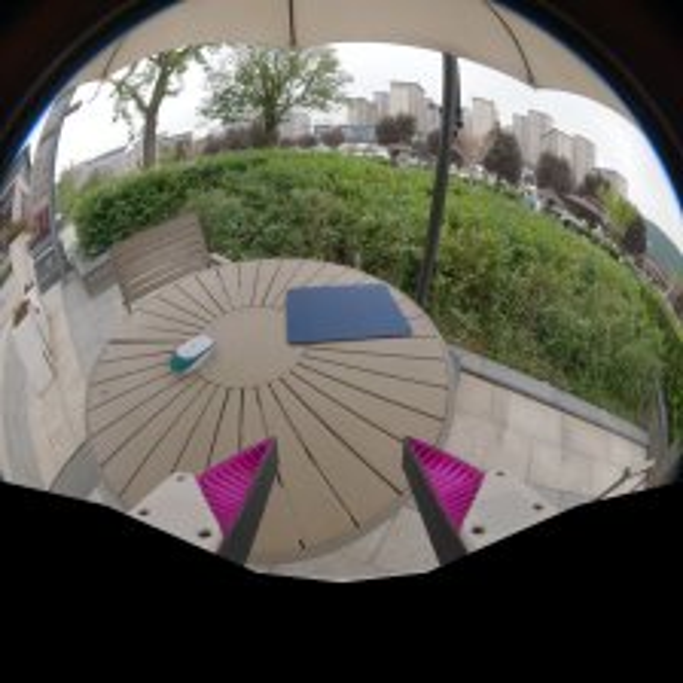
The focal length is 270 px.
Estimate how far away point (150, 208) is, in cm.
232.3
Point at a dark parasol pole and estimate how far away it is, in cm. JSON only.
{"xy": [440, 184], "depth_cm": 76.2}
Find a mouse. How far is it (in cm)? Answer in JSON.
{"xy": [193, 355], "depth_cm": 41.8}
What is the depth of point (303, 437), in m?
0.350
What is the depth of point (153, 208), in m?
2.361
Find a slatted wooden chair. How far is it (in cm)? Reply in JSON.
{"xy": [160, 257], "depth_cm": 92.4}
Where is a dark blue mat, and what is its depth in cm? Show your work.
Pixel: (349, 312)
Endpoints: (289, 316), (402, 309)
Apparent span = √((402 - 289)² + (316 - 309)²) = 113 px
Physical span ≈ 25.1 cm
Distance = focal length · physical span / apparent span = 270 · 25.1 / 113 = 60.0 cm
